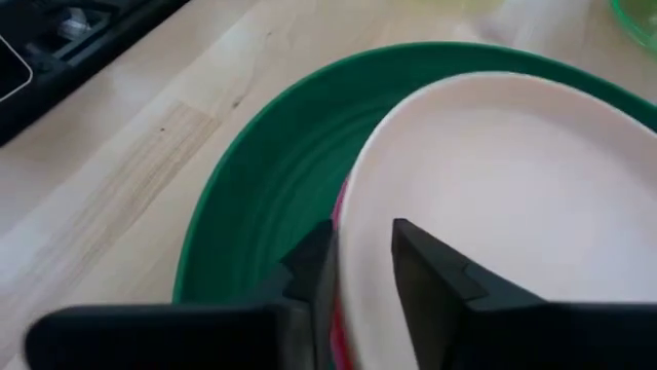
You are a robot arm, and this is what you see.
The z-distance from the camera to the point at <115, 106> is 190 mm.
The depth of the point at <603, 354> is 38 mm.
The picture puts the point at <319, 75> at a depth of 162 mm.
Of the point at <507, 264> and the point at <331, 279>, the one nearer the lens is the point at <331, 279>.
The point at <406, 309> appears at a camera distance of 92 mm.
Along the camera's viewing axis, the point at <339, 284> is 98 mm out.
